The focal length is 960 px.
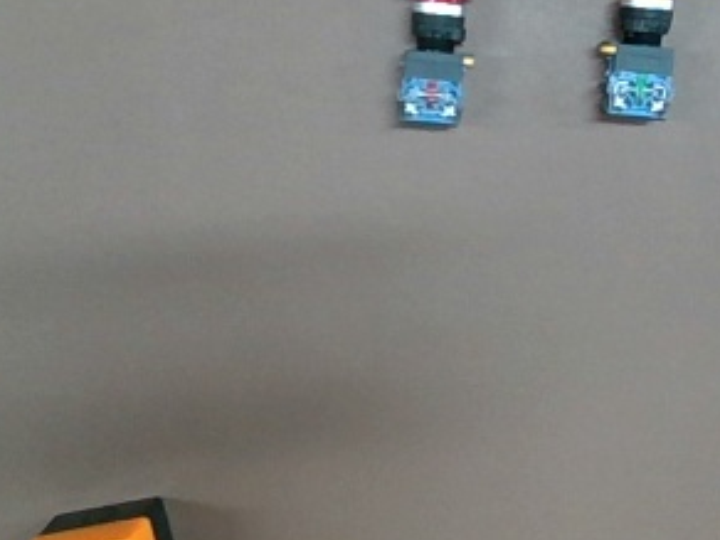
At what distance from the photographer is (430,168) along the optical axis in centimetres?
55.7

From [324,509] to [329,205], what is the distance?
19.1cm

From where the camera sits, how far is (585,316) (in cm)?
56.6

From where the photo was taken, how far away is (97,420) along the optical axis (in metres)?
0.600

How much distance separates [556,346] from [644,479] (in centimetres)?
10.4

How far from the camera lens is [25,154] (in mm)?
573

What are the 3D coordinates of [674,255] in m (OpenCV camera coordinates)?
(0.188, -0.009, 0.555)

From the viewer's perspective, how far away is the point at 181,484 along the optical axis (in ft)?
1.979

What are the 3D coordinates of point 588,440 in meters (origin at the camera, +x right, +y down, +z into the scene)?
(0.142, 0.106, 0.579)

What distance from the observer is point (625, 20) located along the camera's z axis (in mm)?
515

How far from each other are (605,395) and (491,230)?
0.124 meters

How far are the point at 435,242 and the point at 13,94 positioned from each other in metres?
0.256

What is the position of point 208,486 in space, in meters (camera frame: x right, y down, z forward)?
(-0.094, 0.136, 0.602)

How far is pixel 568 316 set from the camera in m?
0.566

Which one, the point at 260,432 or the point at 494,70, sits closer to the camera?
the point at 494,70

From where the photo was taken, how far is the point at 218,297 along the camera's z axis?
0.580 metres

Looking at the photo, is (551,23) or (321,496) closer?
(551,23)

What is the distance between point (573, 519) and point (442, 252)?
189 millimetres

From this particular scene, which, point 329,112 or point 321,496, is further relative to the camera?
point 321,496

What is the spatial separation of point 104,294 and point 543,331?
0.865 feet

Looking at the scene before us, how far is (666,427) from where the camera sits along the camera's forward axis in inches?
22.60
